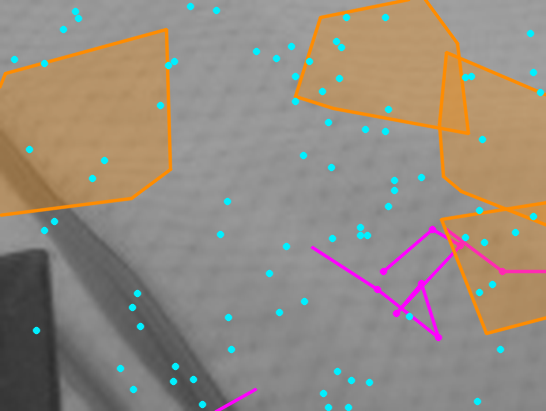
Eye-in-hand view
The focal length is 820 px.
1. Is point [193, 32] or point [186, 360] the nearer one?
point [186, 360]
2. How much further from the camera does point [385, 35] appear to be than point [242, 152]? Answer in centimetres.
3.4 centimetres
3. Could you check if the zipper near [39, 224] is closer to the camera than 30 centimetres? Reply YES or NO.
YES
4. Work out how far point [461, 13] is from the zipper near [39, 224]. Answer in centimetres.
13.8 centimetres
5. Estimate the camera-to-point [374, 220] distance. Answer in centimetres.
18.8 centimetres
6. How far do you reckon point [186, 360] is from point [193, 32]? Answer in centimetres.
9.9 centimetres
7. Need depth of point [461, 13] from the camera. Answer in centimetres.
24.2 centimetres
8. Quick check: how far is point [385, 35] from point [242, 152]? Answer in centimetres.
6.2 centimetres
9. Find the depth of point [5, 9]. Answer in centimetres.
21.5 centimetres
